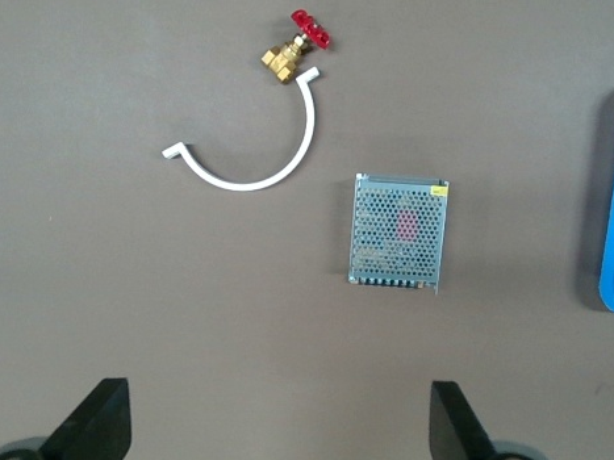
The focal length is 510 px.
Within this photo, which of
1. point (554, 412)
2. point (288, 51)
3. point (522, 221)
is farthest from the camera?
point (554, 412)

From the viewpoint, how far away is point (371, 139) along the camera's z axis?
0.587 metres

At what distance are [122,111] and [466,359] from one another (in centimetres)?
50.9

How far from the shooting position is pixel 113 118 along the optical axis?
593 millimetres

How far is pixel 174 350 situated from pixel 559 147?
52.3cm

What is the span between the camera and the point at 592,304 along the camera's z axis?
2.008 ft

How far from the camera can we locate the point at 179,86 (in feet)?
1.915

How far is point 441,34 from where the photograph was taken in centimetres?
56.3

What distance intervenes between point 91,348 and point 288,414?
0.262 meters

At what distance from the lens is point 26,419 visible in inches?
26.24

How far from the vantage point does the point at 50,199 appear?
2.011 feet

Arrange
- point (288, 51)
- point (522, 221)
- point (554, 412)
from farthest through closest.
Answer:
point (554, 412), point (522, 221), point (288, 51)

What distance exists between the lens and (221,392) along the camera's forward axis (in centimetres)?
64.9

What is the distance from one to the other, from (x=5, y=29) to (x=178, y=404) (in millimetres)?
494

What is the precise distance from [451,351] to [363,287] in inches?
5.38

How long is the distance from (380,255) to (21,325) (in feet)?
1.497

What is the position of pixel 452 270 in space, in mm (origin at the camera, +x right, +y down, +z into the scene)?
(175, 48, 610)

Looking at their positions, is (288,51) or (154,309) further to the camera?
(154,309)

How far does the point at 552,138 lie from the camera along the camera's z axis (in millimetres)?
579

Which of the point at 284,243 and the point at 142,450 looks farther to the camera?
the point at 142,450

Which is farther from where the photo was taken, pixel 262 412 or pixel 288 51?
pixel 262 412

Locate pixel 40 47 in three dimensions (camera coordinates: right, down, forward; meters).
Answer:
(-0.309, -0.211, 0.582)

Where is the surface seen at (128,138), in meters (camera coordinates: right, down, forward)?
(-0.210, -0.108, 0.597)
